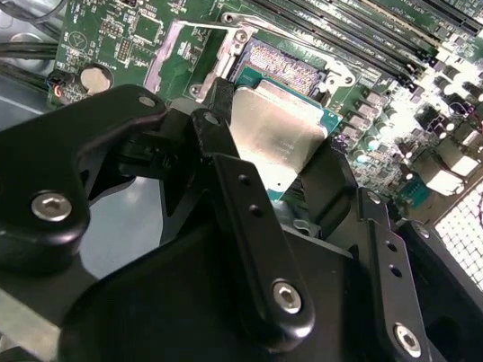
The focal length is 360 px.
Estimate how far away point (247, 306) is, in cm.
6.3
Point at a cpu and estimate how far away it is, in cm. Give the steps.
Location: (274, 132)
Opposite edges: (233, 97), (309, 158)
Size in pixels = √((309 − 233)² + (158 − 97)²) = 97 px
Physical size ≈ 4.3 cm
Depth = focal length × physical size / size in pixels = 360 × 4.3 / 97 = 16.0 cm
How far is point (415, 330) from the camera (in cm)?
7.2
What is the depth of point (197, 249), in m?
0.07
